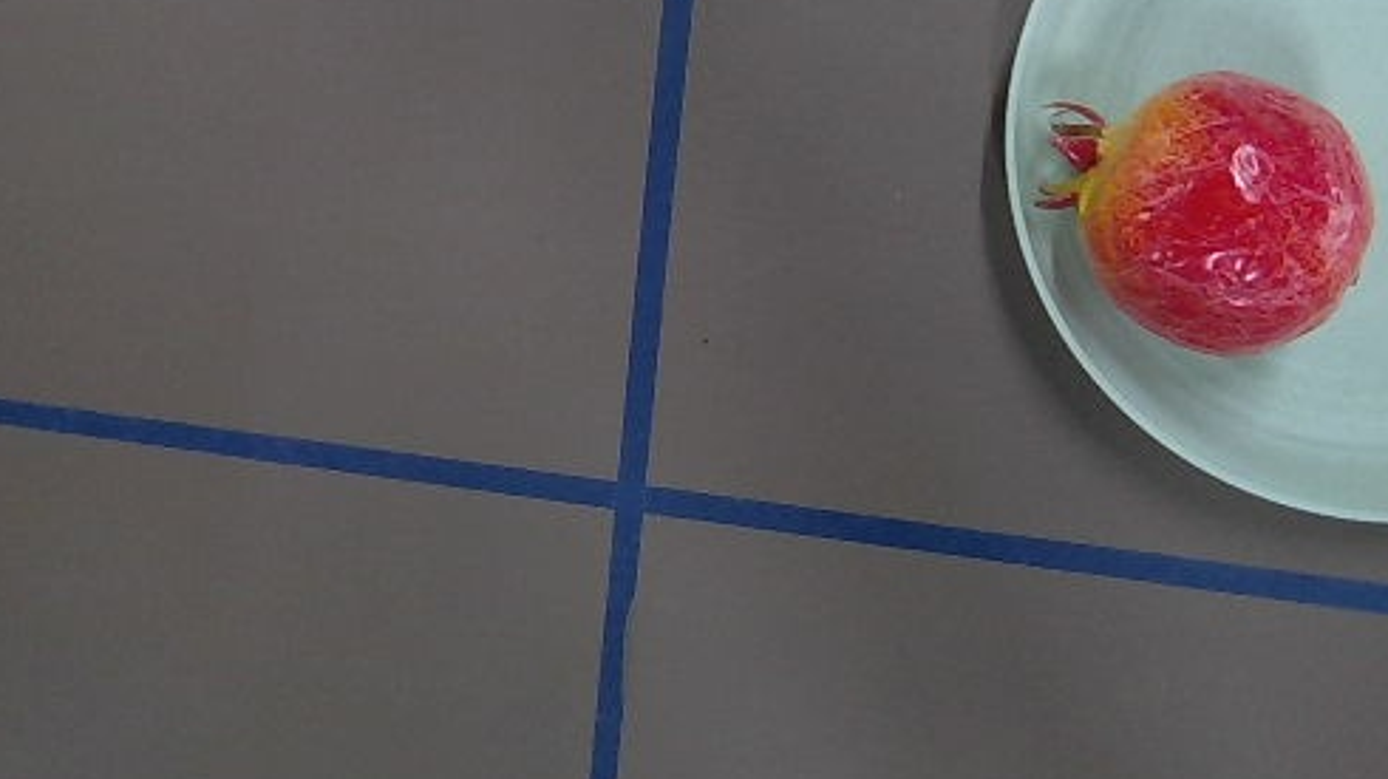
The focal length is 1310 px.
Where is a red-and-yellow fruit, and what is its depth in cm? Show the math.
Pixel: (1227, 211)
Opposite edges: (1182, 81), (1236, 353)
Apparent size = √((1236 - 1182)² + (353 - 81)²) = 277 px
True size ≈ 7.7 cm
Distance from the camera = focal length × true size / apparent size = 1310 × 7.7 / 277 = 36.4 cm
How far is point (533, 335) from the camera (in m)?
0.453
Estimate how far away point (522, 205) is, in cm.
44.9
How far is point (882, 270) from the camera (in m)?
0.433
